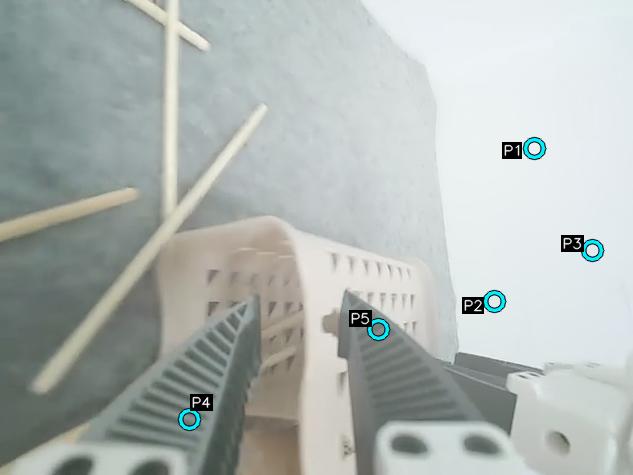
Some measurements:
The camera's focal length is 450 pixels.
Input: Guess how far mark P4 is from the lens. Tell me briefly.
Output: Mark P4 is at a depth of 3.3 inches.
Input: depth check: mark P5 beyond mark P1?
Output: No
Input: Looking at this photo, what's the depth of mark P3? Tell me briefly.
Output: Along the camera's viewing axis, mark P3 is 20.7 inches out.
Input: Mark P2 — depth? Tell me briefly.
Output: Mark P2 sits 23.0 inches from the camera.
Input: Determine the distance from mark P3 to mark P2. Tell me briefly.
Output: Between mark P3 and mark P2, the distance is 5.0 inches.
